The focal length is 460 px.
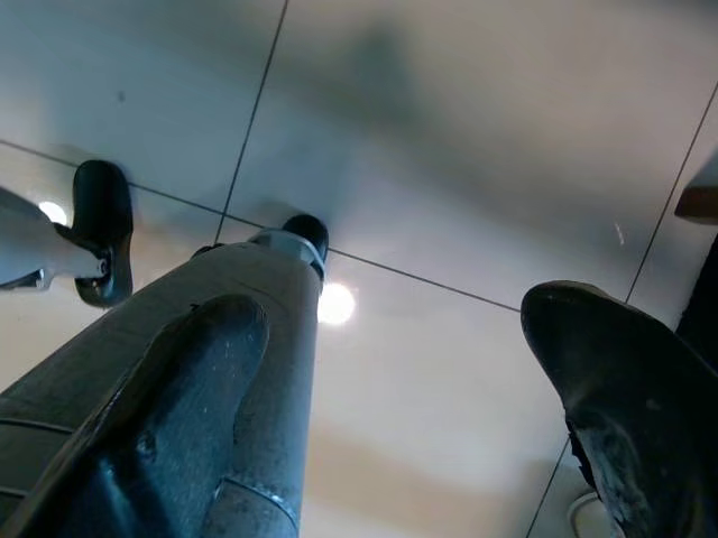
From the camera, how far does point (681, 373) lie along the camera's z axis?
6.3 cm

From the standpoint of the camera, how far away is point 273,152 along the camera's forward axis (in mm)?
583

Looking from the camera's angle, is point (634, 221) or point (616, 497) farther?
point (634, 221)

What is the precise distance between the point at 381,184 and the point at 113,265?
35.7cm

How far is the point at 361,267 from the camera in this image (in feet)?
2.016

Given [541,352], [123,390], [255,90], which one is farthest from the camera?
[255,90]

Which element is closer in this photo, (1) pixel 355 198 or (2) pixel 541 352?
(2) pixel 541 352

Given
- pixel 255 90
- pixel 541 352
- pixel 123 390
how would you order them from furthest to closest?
pixel 255 90
pixel 541 352
pixel 123 390

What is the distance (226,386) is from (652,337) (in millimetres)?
72

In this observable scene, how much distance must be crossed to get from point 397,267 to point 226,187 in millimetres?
247

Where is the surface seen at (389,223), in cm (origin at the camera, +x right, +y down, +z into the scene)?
(3.9, -5.1, 60.1)

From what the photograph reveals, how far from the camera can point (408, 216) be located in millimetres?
602

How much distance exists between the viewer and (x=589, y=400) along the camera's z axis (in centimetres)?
7.9

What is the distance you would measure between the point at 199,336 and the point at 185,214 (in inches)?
21.84

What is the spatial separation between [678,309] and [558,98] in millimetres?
341

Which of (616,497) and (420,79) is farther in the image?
(420,79)

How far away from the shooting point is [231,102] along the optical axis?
573 mm

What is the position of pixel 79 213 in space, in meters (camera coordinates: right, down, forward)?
(-0.352, -0.061, 0.564)

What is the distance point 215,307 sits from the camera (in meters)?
0.089

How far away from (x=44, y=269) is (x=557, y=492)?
0.741m

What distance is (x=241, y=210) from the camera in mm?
590

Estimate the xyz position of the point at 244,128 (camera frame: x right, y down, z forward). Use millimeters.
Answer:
(-148, -171, 577)

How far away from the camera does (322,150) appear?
585mm
